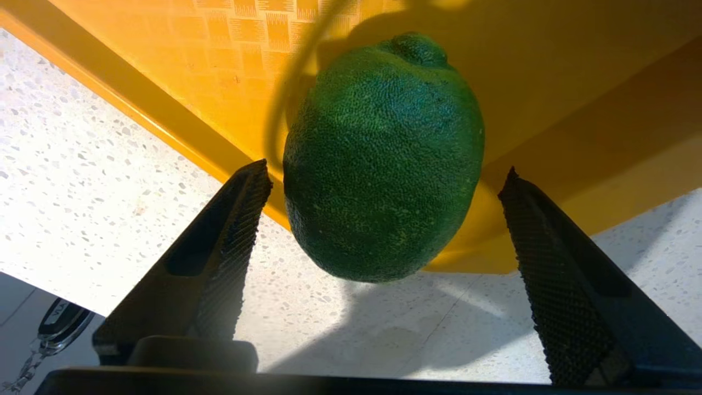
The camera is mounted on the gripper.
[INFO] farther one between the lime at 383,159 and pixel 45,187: pixel 45,187
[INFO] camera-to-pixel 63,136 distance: 0.16 m
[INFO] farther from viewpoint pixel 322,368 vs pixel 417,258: pixel 322,368
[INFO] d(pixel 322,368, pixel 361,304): 0.10 m
